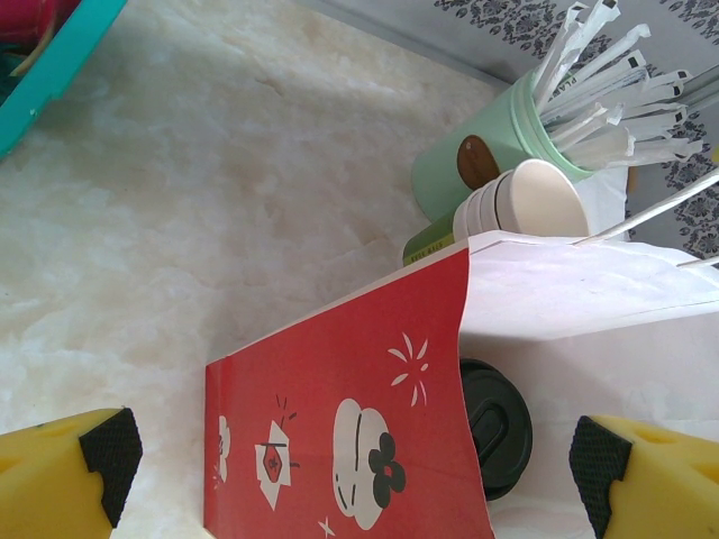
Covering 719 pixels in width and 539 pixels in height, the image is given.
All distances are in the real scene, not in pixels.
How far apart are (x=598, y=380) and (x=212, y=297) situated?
27.5cm

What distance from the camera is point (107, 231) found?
313mm

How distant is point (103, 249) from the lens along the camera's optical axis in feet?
1.013

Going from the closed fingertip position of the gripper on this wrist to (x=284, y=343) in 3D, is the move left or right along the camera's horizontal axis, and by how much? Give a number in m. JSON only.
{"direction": "left", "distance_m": 0.030}

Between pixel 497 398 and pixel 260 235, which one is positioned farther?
pixel 260 235

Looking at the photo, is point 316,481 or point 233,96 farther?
point 233,96

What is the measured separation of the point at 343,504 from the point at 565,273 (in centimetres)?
11.8

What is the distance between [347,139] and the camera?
1.471ft

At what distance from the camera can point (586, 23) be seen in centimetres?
34.3

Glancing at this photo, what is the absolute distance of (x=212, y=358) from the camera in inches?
12.86

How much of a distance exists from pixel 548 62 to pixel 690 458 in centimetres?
35.2

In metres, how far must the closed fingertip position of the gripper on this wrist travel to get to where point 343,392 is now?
0.057

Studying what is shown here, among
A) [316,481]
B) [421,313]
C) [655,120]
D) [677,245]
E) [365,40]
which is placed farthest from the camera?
[677,245]

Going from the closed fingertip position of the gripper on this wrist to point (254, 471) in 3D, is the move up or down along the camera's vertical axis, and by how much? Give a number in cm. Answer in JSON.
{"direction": "down", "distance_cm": 6.4}

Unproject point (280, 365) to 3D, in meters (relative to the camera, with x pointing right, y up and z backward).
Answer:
(-0.032, -0.041, -0.198)

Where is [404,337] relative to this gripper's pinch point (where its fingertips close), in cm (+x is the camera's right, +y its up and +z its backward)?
(1.4, 1.6, -3.0)

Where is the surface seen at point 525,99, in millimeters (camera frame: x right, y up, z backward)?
(141, 141, -357)

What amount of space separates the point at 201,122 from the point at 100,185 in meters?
0.100

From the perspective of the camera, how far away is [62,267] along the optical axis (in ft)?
0.962

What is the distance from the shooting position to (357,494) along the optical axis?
0.462 ft

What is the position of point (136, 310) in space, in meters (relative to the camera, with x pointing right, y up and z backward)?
(-0.151, -0.026, -0.309)

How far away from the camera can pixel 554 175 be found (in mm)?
336

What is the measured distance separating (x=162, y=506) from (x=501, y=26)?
0.632 m

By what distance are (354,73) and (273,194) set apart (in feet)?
0.614

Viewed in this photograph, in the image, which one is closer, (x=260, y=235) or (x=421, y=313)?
(x=421, y=313)

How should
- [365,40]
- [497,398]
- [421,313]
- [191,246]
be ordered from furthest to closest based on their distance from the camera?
1. [365,40]
2. [191,246]
3. [497,398]
4. [421,313]

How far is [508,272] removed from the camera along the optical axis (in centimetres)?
16.1
